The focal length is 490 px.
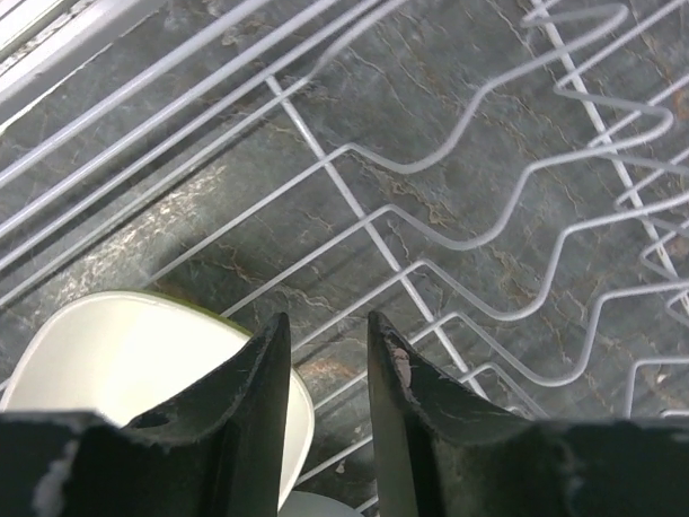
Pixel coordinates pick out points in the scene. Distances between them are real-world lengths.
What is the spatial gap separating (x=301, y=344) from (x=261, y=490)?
0.515 feet

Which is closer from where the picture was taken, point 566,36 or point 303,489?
point 566,36

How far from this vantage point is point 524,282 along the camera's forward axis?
25.3cm

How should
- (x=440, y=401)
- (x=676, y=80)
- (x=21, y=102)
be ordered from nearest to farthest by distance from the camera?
(x=440, y=401) → (x=21, y=102) → (x=676, y=80)

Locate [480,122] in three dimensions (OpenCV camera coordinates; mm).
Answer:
(65, -65, 235)

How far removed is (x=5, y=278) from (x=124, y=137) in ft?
0.289

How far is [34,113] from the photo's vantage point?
212mm

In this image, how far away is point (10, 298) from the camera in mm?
225

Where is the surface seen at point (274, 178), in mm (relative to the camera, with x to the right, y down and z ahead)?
(-33, -37, 229)

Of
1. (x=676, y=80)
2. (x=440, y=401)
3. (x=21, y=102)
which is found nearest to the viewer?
(x=440, y=401)

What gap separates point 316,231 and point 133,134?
0.094m

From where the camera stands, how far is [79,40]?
209mm

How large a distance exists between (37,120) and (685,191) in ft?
1.032

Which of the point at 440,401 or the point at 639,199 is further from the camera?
the point at 639,199

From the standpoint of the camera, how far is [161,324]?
8.50 inches

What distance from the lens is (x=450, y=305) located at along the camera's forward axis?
25.1cm

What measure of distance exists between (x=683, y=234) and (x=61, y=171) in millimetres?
310

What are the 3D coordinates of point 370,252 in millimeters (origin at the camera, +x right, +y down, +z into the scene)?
(13, -3, 241)

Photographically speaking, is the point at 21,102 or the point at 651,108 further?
the point at 651,108

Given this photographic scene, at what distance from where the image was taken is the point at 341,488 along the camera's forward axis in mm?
265

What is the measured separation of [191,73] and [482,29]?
13.4 centimetres

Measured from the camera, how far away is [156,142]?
0.220 metres

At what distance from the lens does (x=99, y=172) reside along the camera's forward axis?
219 mm
